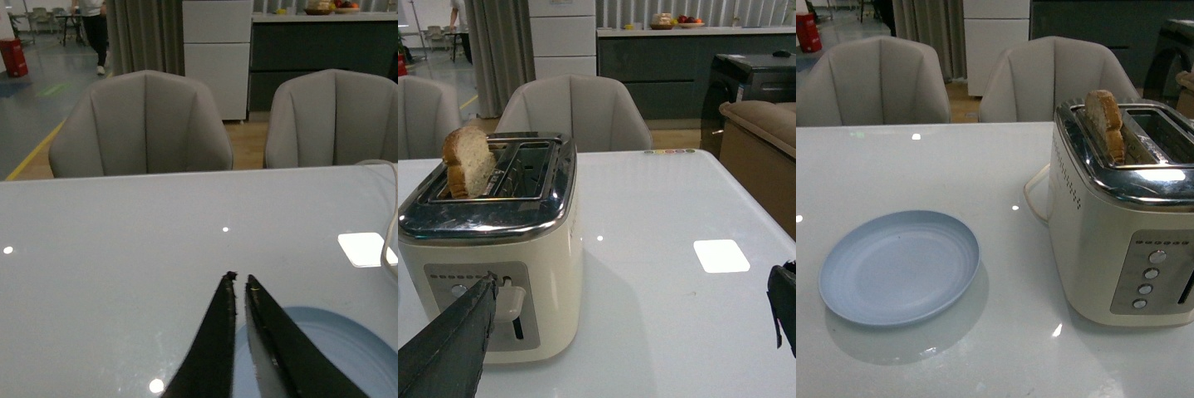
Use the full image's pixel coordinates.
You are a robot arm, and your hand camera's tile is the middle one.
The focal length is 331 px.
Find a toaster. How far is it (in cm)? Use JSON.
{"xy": [492, 240], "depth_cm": 25.1}
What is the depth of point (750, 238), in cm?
54.5
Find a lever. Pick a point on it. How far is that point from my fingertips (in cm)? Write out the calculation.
Where the fingertips would meet: pixel (617, 277), depth ≈ 10.0 cm
Lever: pixel (509, 298), depth ≈ 25.7 cm
Ahead = object depth - fingertip depth = 25.7 - 10.0 = 15.7 cm
Right of the fingertips ≈ -7.2 cm
Down from the fingertips ≈ 5.2 cm
Distance = sqrt(ahead^2 + right^2 + down^2) = sqrt(15.7^2 + (-7.2)^2 + 5.2^2) = 18.0 cm
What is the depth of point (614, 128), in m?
1.021
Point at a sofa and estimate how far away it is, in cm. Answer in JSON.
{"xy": [790, 148], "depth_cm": 116.7}
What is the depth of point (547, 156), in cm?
38.0
